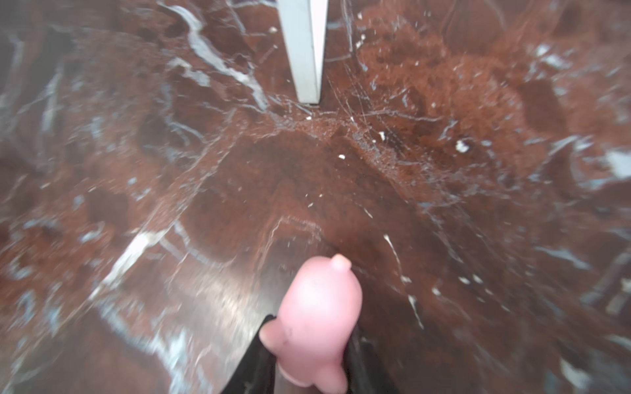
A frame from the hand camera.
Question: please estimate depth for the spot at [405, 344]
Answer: 107 millimeters

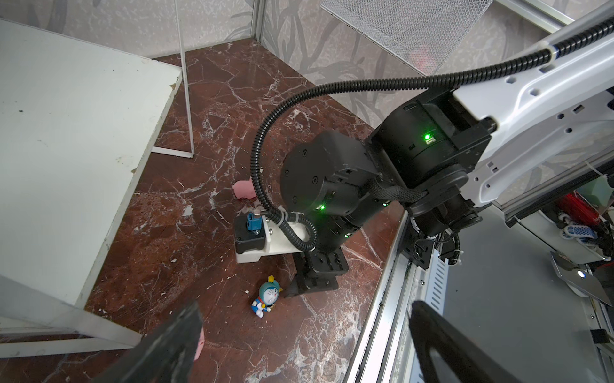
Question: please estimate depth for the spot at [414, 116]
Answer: 191 millimeters

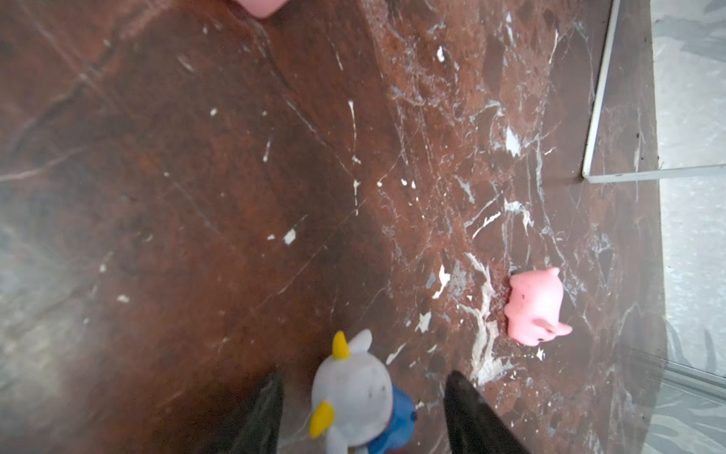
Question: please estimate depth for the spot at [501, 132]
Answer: 173 millimeters

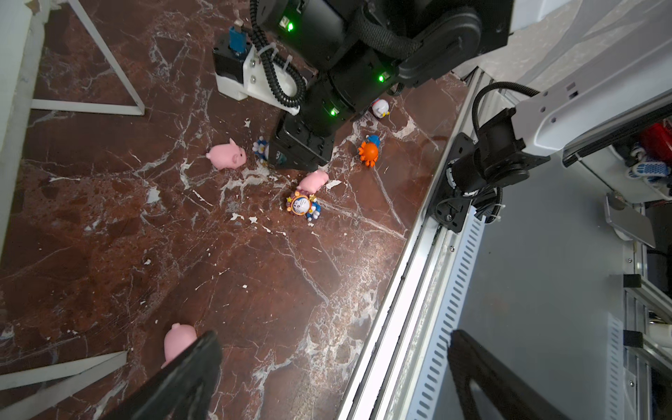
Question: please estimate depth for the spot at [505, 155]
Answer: 321 millimeters

